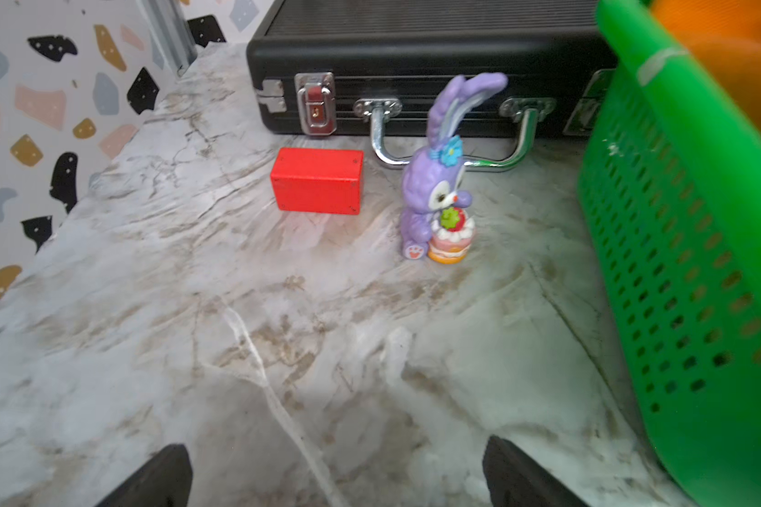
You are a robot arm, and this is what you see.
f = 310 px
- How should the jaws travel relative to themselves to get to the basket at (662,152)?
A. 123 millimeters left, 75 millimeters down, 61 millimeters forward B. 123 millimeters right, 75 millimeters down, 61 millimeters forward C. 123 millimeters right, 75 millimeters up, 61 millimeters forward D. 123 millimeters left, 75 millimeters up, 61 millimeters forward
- C.
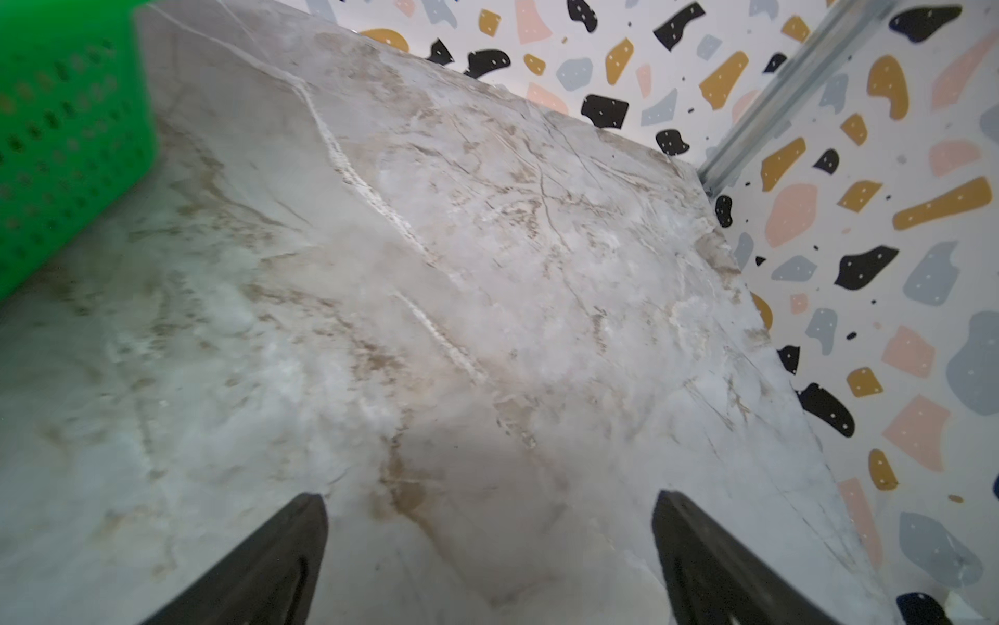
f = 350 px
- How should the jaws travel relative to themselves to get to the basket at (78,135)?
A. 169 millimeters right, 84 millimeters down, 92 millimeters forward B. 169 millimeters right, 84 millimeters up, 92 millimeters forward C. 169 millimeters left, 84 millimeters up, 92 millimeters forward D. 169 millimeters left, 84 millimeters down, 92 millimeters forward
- C.
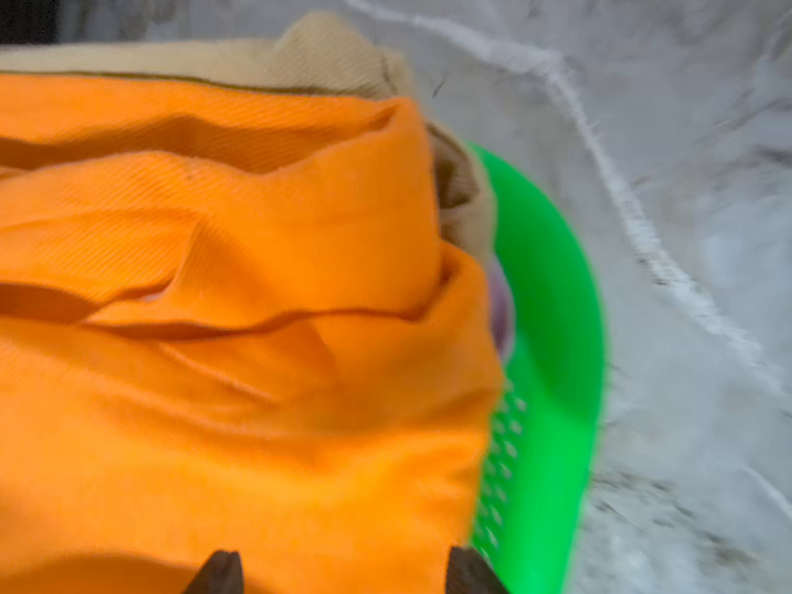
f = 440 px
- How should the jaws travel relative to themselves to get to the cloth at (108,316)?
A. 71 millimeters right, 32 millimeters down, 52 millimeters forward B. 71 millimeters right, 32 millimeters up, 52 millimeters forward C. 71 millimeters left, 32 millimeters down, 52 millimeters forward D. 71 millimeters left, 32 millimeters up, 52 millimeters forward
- D.
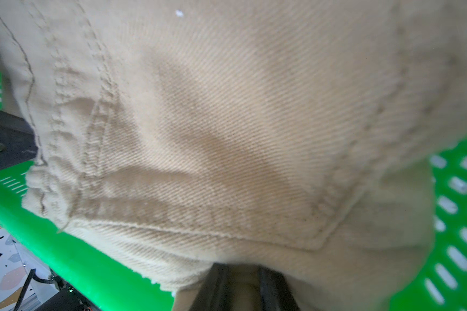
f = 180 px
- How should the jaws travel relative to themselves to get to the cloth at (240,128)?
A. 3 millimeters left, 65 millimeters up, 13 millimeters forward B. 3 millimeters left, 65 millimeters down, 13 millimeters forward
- A.
